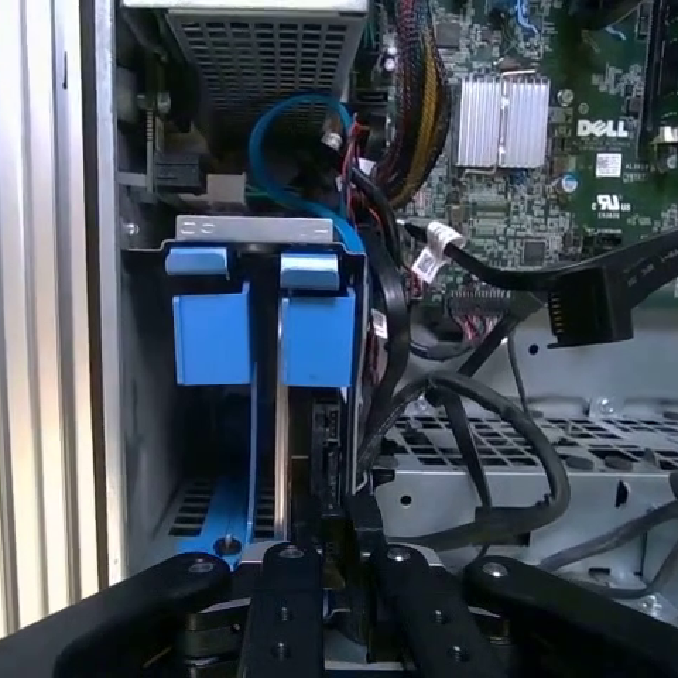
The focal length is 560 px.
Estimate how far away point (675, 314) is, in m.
0.31
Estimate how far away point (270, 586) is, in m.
0.10
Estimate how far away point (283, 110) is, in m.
0.21
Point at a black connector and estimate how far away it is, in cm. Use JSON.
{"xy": [589, 310], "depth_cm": 10.1}
